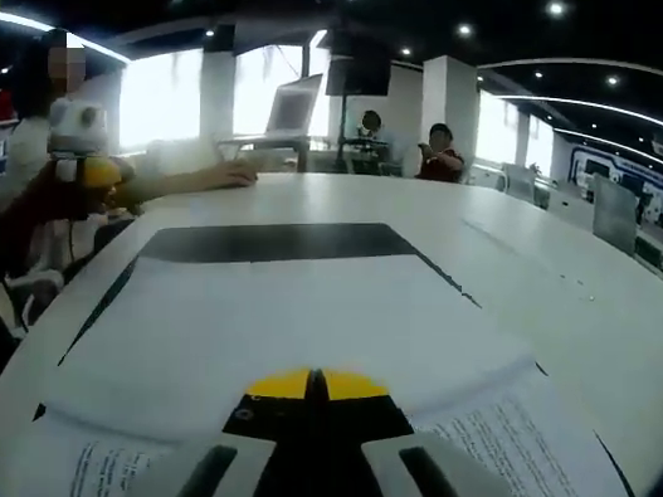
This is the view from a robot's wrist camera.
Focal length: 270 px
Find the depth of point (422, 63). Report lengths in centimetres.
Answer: 383
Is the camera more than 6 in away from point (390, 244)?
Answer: yes
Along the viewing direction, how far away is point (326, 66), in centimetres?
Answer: 372
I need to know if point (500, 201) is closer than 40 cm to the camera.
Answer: no
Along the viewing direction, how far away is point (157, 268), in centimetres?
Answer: 21
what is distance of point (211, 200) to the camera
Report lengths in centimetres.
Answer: 45
